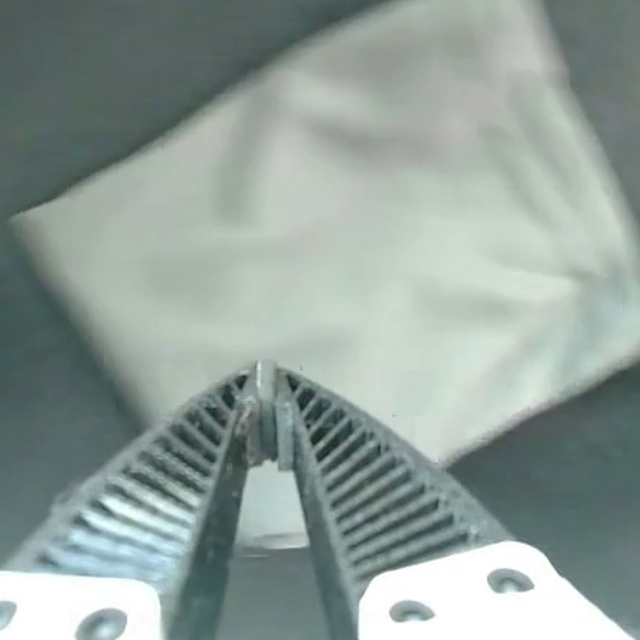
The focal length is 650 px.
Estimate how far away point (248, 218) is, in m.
0.272
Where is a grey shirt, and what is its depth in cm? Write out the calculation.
Position in the image: (346, 244)
Opposite edges: (121, 387), (595, 136)
Size in the image = sqrt((595 - 121)^2 + (387 - 136)^2) = 536 px
Actual size: about 22.2 cm
Depth = focal length * actual size / size in the image = 650 * 22.2 / 536 = 26.9 cm
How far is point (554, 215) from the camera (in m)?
0.269
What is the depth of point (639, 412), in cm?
25.1
